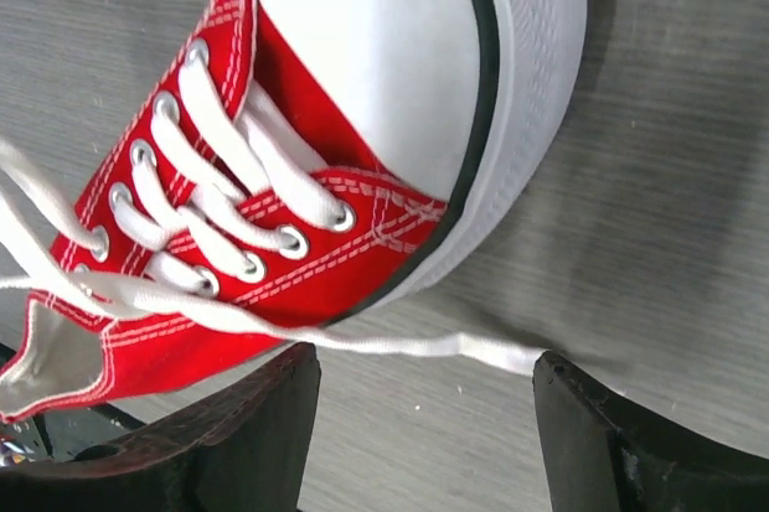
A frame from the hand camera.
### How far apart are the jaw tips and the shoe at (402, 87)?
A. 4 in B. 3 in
B

